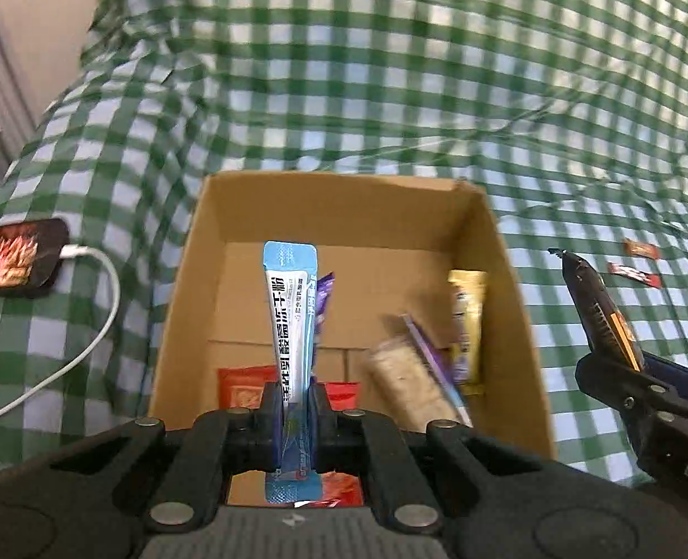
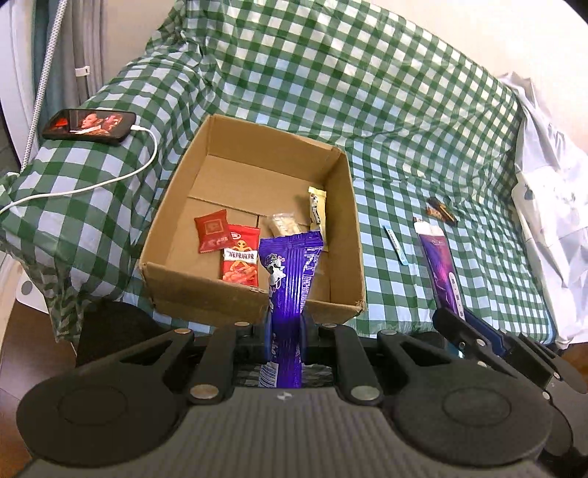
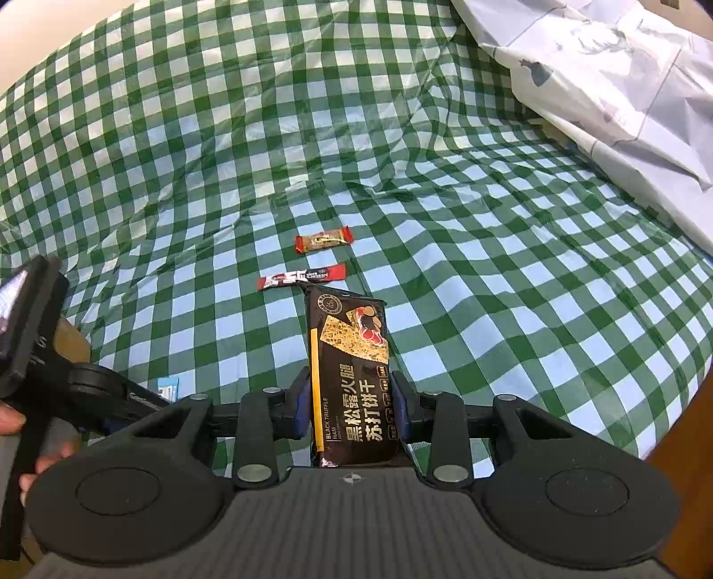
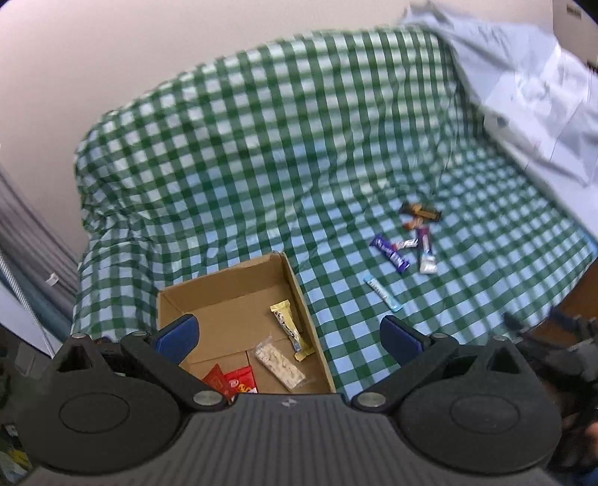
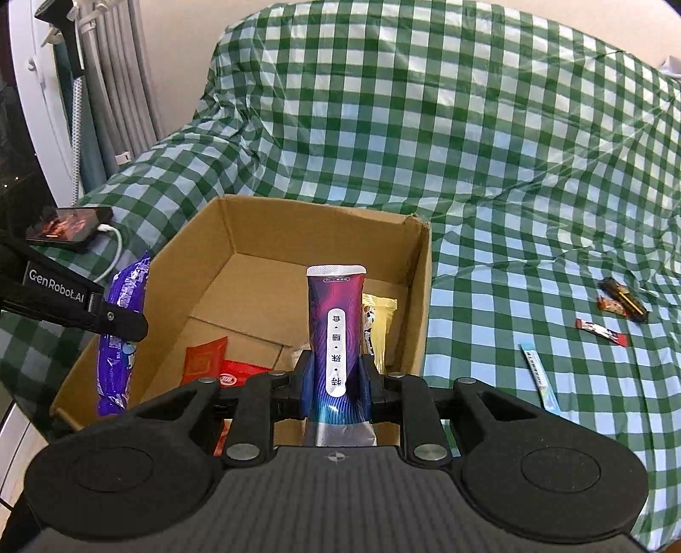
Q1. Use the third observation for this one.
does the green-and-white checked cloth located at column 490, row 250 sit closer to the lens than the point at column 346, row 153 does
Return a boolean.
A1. true

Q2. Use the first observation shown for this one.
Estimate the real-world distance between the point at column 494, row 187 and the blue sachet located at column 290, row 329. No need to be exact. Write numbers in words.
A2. fifty-five centimetres

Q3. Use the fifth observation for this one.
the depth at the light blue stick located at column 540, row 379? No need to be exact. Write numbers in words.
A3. thirty-two centimetres

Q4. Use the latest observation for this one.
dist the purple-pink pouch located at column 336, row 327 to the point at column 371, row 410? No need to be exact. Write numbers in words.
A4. five centimetres

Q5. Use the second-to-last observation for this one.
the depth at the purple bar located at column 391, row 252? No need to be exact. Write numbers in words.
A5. sixty-three centimetres

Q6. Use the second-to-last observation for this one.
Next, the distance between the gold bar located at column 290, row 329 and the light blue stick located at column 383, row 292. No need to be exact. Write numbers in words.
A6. twenty-three centimetres

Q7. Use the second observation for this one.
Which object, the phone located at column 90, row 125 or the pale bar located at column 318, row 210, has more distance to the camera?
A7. the pale bar

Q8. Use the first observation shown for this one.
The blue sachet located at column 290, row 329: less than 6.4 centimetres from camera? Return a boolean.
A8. false

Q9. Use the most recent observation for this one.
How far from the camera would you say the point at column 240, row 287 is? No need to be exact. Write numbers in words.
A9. forty-two centimetres

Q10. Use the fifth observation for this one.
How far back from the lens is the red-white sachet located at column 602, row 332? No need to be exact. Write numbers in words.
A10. thirty-five centimetres

